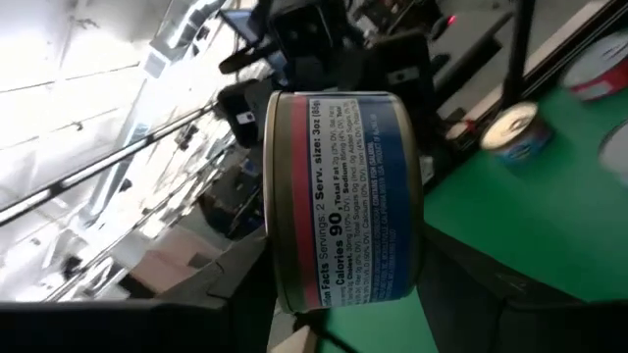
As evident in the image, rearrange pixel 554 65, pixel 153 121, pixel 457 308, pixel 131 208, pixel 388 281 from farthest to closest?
pixel 131 208
pixel 153 121
pixel 554 65
pixel 388 281
pixel 457 308

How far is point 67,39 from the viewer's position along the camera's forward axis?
2597mm

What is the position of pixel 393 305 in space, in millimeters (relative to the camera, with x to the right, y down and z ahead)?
(115, 188, 471)

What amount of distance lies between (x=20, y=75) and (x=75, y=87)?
20.95 inches

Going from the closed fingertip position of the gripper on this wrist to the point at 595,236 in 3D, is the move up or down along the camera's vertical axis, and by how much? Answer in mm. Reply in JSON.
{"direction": "down", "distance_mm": 34}

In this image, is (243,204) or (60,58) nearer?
(60,58)

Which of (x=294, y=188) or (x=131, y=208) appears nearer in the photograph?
(x=294, y=188)

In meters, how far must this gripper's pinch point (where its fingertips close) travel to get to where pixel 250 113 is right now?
0.202

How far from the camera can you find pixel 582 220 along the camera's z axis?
0.310 meters

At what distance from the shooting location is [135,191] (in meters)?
4.457

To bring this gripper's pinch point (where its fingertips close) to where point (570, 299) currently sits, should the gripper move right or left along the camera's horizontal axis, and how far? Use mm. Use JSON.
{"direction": "right", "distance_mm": 37}

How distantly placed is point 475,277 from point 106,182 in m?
4.641

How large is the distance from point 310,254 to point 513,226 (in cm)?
37.6

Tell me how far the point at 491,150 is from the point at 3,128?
11.586ft

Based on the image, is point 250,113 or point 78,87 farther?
point 78,87

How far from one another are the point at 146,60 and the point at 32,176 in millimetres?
1608

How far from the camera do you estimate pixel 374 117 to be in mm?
98

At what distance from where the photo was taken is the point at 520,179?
0.420 m

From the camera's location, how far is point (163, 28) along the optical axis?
3334 mm

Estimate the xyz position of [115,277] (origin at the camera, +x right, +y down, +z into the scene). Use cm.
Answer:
(-269.6, 132.1, 420.9)

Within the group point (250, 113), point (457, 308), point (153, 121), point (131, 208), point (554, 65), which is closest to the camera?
point (457, 308)

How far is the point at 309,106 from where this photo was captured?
0.102m

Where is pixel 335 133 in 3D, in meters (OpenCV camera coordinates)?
(0.005, -0.013, 0.094)

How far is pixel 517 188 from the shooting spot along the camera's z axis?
1.359 feet

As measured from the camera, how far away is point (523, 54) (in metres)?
0.491

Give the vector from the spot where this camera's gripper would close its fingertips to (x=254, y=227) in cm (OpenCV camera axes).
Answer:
(-93.2, 70.2, 460.3)

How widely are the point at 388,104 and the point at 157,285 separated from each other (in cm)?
500.9
